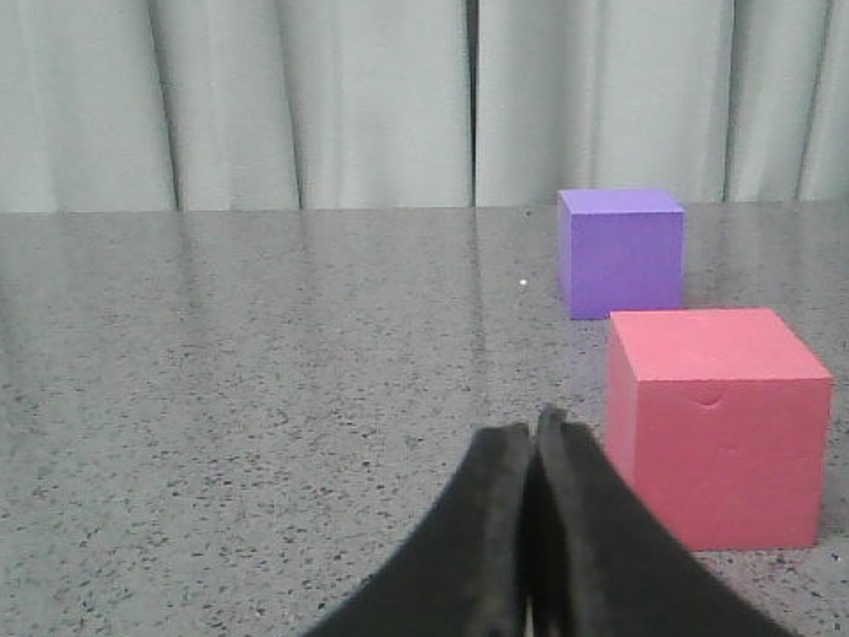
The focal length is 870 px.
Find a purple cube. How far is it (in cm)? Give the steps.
Pixel: (621, 236)
Endpoints: (559, 253), (681, 253)
Span in pixels = 681 - 559 = 122 px
True span ≈ 6.6 cm
Distance from the camera = focal length · true span / span in pixels = 870 · 6.6 / 122 = 47.1 cm
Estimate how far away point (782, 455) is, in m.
0.27
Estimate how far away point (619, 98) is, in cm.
69.6
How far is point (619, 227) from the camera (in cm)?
46.0
